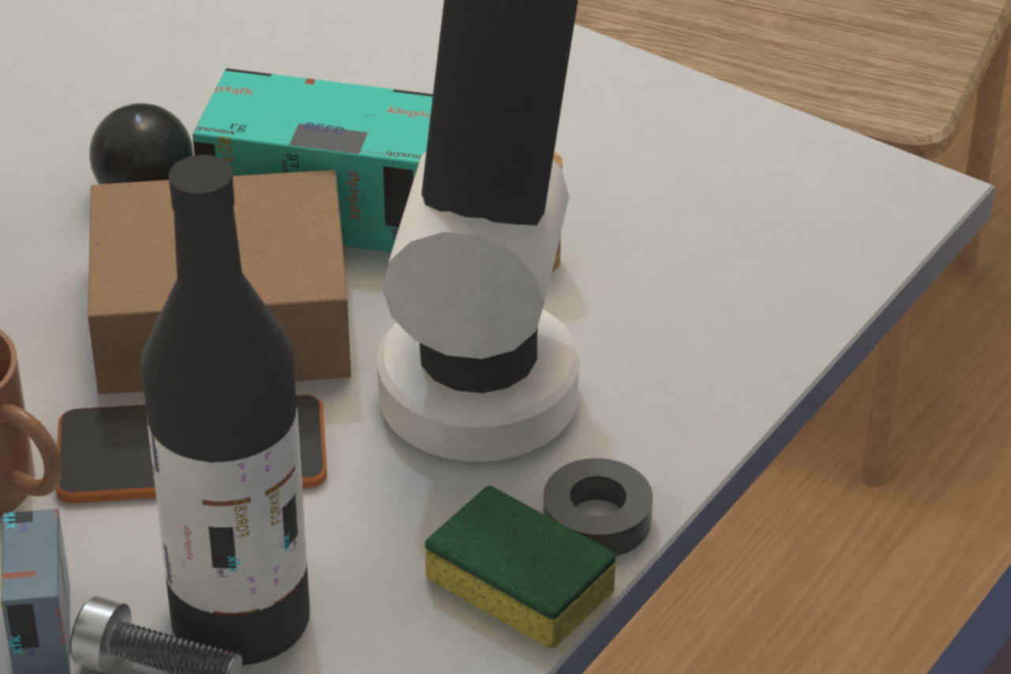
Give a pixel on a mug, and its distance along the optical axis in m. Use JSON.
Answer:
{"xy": [19, 440], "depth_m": 1.487}

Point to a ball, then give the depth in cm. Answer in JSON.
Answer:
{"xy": [138, 144], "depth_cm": 167.2}

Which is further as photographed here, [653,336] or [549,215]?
[653,336]

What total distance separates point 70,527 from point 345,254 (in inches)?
11.20

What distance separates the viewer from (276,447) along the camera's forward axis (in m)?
1.33

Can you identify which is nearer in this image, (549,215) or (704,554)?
(549,215)

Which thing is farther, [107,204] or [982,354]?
[982,354]

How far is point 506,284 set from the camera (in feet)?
4.77

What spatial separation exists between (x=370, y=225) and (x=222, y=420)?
390 millimetres

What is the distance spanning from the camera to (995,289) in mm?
3065

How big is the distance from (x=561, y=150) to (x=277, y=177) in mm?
220

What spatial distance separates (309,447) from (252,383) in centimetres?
24.1

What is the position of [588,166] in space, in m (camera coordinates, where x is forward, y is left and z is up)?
(1.752, -0.055, 0.113)

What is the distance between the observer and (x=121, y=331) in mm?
1549

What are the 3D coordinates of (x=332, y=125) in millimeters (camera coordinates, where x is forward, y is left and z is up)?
(1659, 109, 132)

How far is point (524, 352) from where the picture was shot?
1.53 m

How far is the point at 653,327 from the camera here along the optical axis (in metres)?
1.63

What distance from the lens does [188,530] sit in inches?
53.39

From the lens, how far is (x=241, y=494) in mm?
1335
